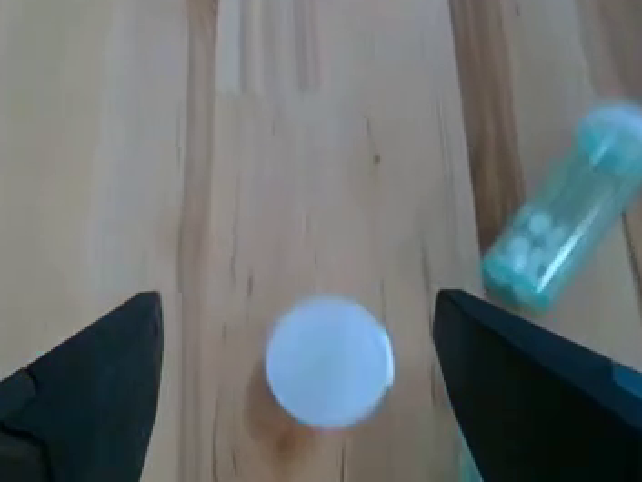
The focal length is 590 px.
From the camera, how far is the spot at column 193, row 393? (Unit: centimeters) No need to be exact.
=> Around 18 centimeters
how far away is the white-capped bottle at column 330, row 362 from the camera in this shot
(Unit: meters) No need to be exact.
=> Around 0.13 meters
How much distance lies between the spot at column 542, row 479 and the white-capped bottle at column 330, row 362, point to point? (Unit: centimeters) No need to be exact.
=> Around 5 centimeters
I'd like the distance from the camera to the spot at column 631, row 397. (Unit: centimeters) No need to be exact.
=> Around 7 centimeters
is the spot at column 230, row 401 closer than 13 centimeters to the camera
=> No
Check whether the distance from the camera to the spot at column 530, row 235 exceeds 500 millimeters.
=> No
